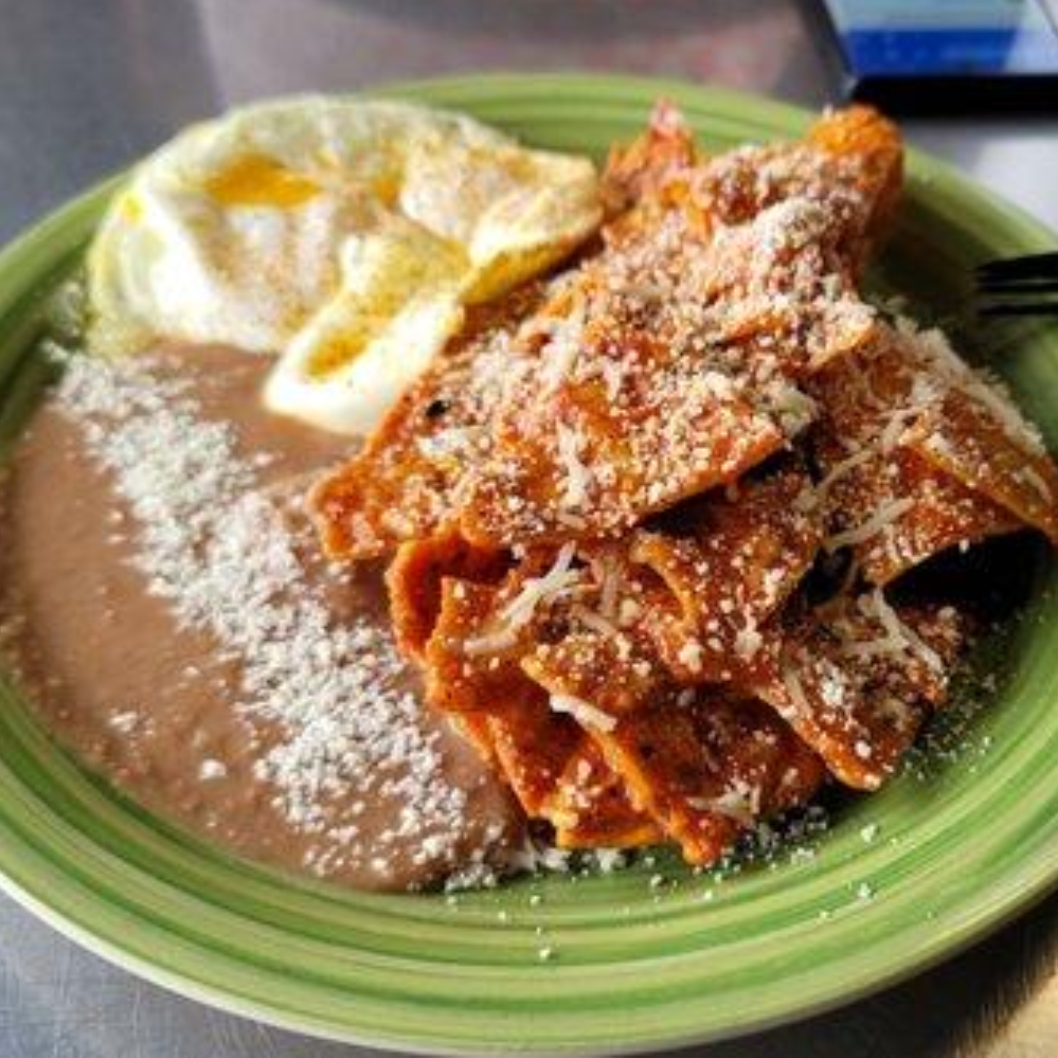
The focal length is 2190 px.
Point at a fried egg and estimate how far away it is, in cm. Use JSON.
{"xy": [328, 243], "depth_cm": 45.2}
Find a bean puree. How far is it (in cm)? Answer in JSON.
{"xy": [220, 627], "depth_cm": 38.4}
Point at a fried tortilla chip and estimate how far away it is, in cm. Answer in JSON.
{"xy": [926, 455], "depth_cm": 37.4}
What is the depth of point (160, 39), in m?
0.580
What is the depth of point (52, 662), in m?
0.377
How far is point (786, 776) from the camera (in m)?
0.359
